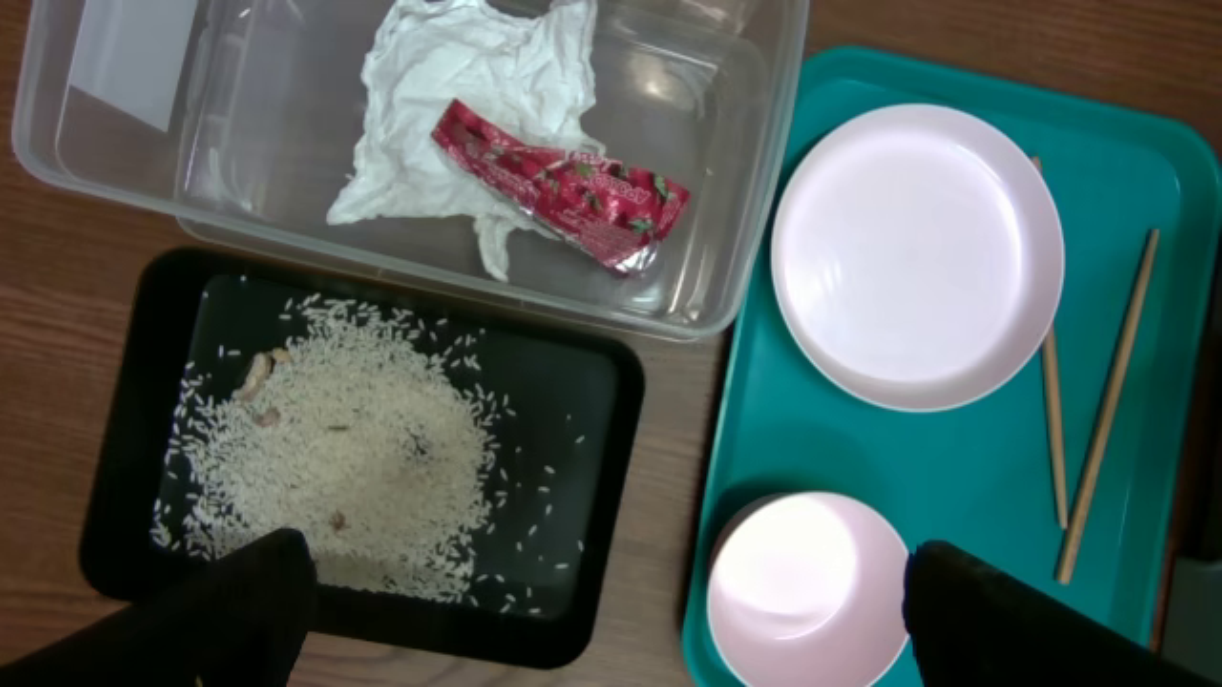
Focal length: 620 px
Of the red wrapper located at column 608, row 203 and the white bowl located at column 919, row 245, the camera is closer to the red wrapper.
